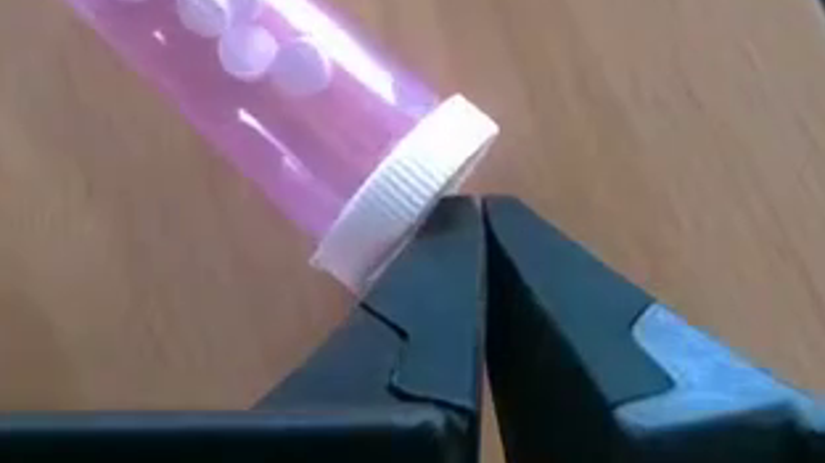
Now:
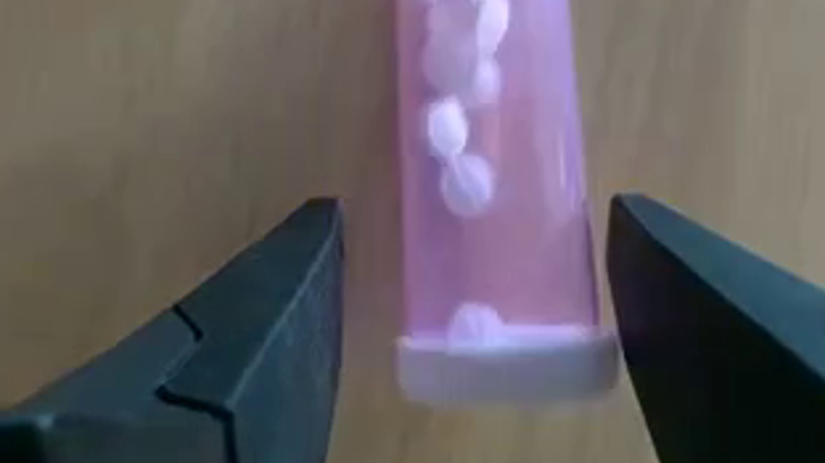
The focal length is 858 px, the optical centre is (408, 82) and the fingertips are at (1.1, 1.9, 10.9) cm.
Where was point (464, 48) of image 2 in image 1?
out of view
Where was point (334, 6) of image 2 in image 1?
[74, 54]
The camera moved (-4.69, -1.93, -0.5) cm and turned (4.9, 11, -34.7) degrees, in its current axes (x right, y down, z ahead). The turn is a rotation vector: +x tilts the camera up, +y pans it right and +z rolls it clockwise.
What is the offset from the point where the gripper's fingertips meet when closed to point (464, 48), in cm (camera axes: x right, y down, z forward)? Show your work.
Match in image 1: out of view, so can't triangulate
Depth ≈ 11.2 cm
Right of the camera = (x - centre x) * depth / focal length = (464 - 408) * 11.2 / 858 = 0.7 cm
Down from the camera = (y - centre y) * depth / focal length = (48 - 82) * 11.2 / 858 = -0.4 cm
Offset = (right, down, depth) - fingertips = (0.7, -0.4, 11.2) - (1.1, 1.9, 10.9) = (-0.4, -2.3, 0.3) cm
Would the fingertips close on that exact spot? no
